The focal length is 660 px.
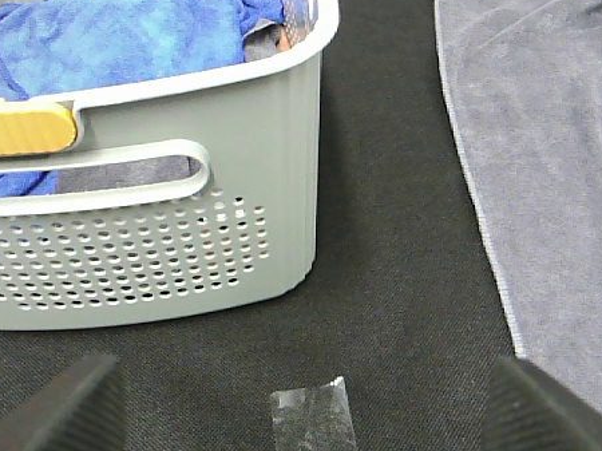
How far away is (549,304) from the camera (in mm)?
422

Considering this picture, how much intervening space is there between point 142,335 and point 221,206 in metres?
0.122

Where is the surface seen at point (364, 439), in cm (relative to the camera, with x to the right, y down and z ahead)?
(3.5, 11.9, 36.6)

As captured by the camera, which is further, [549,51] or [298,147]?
[549,51]

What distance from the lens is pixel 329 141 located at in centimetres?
52.8

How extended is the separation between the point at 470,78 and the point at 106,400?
0.523 m

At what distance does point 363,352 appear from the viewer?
0.402m

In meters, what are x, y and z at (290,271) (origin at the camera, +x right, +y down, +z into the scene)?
(-0.006, 0.028, 0.409)

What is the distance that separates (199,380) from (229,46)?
25.2 cm

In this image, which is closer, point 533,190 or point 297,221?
point 297,221

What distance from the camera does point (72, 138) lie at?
266mm

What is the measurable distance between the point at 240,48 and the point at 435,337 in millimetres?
261

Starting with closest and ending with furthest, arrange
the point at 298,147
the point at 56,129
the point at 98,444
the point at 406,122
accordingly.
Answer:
the point at 98,444, the point at 56,129, the point at 298,147, the point at 406,122

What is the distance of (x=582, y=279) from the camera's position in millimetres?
434

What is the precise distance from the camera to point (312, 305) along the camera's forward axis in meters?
0.426

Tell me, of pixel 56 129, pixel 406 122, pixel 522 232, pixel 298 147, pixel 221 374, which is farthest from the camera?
pixel 406 122

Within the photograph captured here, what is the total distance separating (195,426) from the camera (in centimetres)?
37.4

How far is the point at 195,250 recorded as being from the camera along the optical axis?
361mm

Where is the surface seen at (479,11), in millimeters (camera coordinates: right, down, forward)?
(173, -207, 642)

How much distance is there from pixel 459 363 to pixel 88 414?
0.326m

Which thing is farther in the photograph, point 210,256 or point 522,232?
point 522,232

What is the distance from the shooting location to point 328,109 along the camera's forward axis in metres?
0.554

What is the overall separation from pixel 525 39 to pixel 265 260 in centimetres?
37.0
